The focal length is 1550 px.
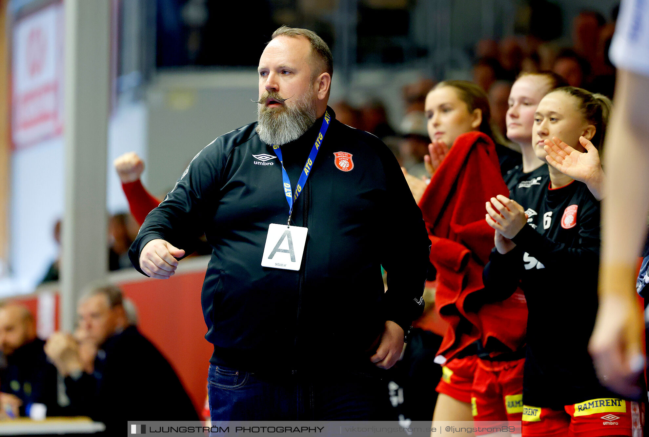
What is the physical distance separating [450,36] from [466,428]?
36.1 ft

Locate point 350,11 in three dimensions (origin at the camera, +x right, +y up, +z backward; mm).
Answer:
(296, 2361, -17672)

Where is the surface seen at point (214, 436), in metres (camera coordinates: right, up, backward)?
(-0.36, -0.72, -5.11)

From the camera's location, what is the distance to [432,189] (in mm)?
6395

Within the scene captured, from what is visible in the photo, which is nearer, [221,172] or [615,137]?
[615,137]

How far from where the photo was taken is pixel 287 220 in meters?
5.04

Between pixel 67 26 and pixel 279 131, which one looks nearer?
pixel 279 131

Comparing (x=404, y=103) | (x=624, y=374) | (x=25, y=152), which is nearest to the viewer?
(x=624, y=374)

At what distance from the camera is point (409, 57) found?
18.3m

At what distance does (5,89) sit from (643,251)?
879 inches

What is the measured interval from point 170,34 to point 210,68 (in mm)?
835

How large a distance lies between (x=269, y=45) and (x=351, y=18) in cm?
1229

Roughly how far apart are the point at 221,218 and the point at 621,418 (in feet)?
4.89

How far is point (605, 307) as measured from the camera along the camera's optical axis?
2.23 meters

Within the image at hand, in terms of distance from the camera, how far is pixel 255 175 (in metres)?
5.20

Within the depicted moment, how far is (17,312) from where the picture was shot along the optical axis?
12.5 meters

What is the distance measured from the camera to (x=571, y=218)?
5.55m

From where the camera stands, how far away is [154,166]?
20.0 metres

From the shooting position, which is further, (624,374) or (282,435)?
(282,435)

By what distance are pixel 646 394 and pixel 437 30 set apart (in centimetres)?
1198

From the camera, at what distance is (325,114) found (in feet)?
18.3

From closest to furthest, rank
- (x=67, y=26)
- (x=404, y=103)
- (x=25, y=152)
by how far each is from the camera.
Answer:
(x=67, y=26), (x=404, y=103), (x=25, y=152)

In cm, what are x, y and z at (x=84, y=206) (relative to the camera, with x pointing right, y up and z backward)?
(-181, 9, -1163)
